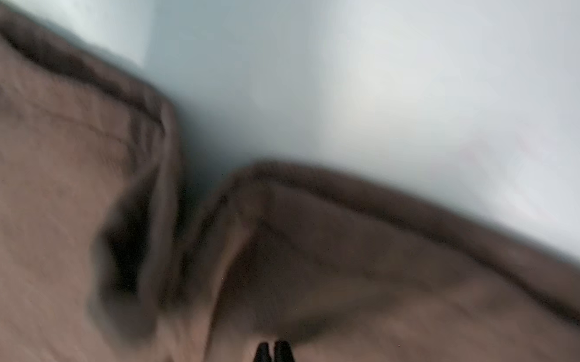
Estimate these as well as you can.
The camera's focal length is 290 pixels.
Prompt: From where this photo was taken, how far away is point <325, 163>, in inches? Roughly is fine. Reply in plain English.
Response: The distance between the lens and point <325, 163> is 3 inches.

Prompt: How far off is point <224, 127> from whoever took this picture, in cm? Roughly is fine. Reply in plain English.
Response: Looking through the camera, point <224, 127> is about 8 centimetres away.

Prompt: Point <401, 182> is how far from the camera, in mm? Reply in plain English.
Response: The camera is separated from point <401, 182> by 71 millimetres.

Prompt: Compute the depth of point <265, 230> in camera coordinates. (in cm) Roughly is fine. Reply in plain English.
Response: From the lens, point <265, 230> is about 9 centimetres away.

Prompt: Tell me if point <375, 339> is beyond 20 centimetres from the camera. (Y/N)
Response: N

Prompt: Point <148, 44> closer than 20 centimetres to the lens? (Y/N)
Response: Y

